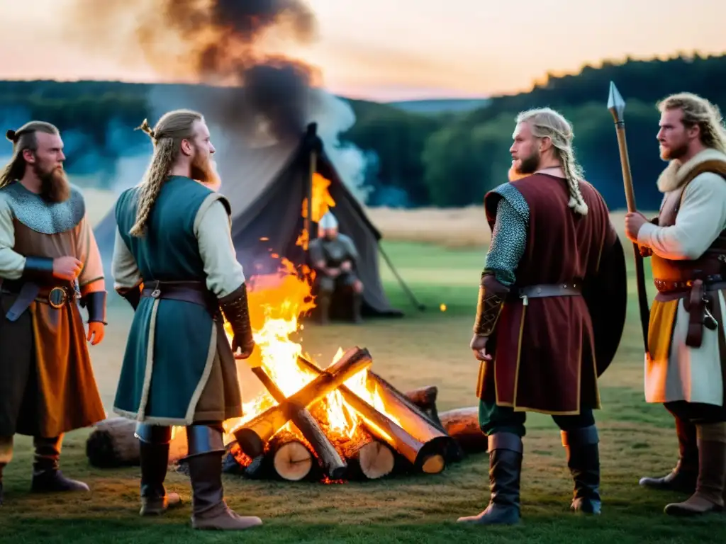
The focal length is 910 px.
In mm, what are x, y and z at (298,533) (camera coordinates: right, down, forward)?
(-230, 929, 3232)

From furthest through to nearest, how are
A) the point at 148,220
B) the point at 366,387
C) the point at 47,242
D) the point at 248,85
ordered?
the point at 248,85, the point at 366,387, the point at 47,242, the point at 148,220

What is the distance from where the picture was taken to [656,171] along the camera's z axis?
633 inches

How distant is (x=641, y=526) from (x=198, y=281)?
184cm

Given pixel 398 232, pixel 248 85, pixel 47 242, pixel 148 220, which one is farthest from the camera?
pixel 398 232

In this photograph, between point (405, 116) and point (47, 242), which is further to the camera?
point (405, 116)

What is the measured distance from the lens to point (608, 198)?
16500mm

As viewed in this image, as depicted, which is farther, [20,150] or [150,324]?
[20,150]

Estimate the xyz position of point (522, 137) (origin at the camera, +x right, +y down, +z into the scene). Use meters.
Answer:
(0.59, -0.50, 3.38)

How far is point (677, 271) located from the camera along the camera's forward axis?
3.62m

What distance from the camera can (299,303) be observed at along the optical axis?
5.36 m

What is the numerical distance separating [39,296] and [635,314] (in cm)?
1106

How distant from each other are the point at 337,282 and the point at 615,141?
794 cm

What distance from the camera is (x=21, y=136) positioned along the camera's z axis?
3857mm

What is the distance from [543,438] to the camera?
507cm

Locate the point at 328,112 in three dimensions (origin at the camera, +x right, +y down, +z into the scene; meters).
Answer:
(-0.49, -2.28, 13.03)

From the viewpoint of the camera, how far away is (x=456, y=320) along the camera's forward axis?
11.8 meters

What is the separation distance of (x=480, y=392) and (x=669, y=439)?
2.10 metres

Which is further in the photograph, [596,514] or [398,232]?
[398,232]

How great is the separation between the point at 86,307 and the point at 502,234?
1.95m

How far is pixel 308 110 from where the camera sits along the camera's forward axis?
485 inches

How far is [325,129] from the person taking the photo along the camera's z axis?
12.9 meters

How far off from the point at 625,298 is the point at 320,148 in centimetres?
847
